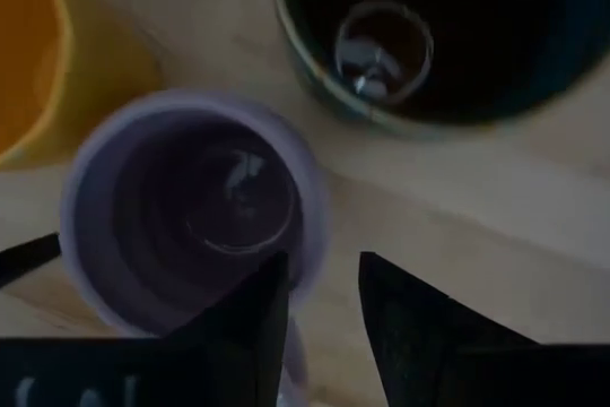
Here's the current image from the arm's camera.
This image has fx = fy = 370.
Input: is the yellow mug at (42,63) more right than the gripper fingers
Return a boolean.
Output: false
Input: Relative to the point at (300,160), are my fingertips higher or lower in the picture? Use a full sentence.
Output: In the picture, the fingertips appear lower than the point at (300,160).
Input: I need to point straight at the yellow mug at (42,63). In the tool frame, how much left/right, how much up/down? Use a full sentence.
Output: The in-plane displacement from the gripper axis to the yellow mug at (42,63) amounts to 14.9 cm to the left and 6.1 cm up.
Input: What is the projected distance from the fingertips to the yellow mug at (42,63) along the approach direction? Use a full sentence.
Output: The forward distance from the fingertips along the tool axis to the yellow mug at (42,63) is 11.4 cm.
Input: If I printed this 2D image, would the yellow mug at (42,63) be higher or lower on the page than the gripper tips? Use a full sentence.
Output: The yellow mug at (42,63) is higher in the 2D image.
